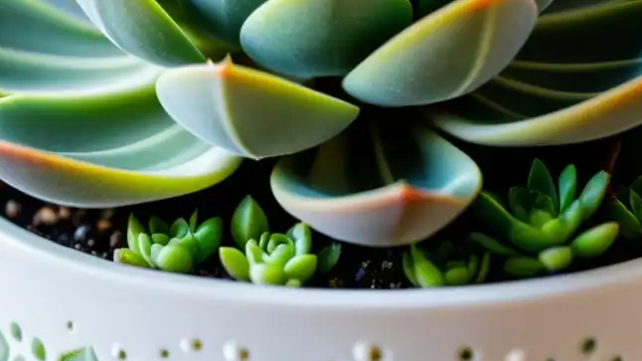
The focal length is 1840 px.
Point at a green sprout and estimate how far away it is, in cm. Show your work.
Pixel: (545, 222)
Edge pixels: (473, 240), (600, 206)
Size in the image = sqrt((600 - 473)^2 + (240 - 206)^2) = 131 px
Real size ≈ 1.8 cm
Depth = focal length * real size / size in the image = 1840 * 1.8 / 131 = 25.3 cm
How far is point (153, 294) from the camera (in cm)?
24.0
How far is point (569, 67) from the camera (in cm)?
26.9
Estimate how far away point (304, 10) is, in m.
0.239
